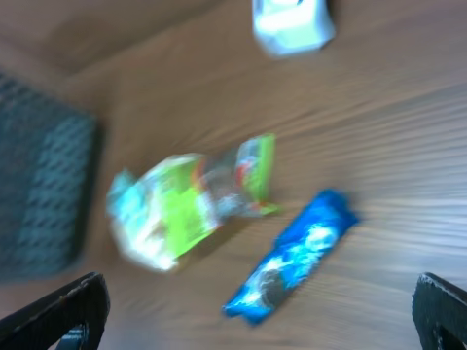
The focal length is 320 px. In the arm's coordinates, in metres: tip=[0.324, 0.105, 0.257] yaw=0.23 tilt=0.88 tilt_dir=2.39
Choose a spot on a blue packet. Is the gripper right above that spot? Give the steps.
Blue packet: pixel (310, 237)
Spot straight below the gripper: (411, 268)
Error right in the image ≈ -0.092 m
Error up in the image ≈ 0.031 m
Image right, in the arm's axes = (cos(yaw), sin(yaw)) = (cos(0.23), sin(0.23)) = (0.974, 0.228)
Image up, in the arm's axes = (-sin(yaw), cos(yaw)) = (-0.228, 0.974)
Move = error right × image right + error up × image up = -0.092 × (0.974, 0.228) + 0.031 × (-0.228, 0.974) = (-0.097, 0.009) m
Target = tip + move = (0.324, 0.105) + (-0.097, 0.009) = (0.227, 0.114) m
Distance to move = √((-0.097)² + 0.009²) = 0.097 m
Lined up (within 0.02 m)? 0.097 ≥ 0.02, so no
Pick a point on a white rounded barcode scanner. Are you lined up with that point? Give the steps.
White rounded barcode scanner: pixel (293, 24)
Spot straight below the gripper: (411, 268)
Error right in the image ≈ -0.098 m
Error up in the image ≈ 0.297 m
Image right, in the arm's axes = (cos(yaw), sin(yaw)) = (cos(0.23), sin(0.23)) = (0.974, 0.228)
Image up, in the arm's axes = (-sin(yaw), cos(yaw)) = (-0.228, 0.974)
Move = error right × image right + error up × image up = -0.098 × (0.974, 0.228) + 0.297 × (-0.228, 0.974) = (-0.163, 0.267) m
Target = tip + move = (0.324, 0.105) + (-0.163, 0.267) = (0.161, 0.372) m
Distance to move = √((-0.163)² + 0.267²) = 0.313 m
Lined up (within 0.02 m)? 0.313 ≥ 0.02, so no
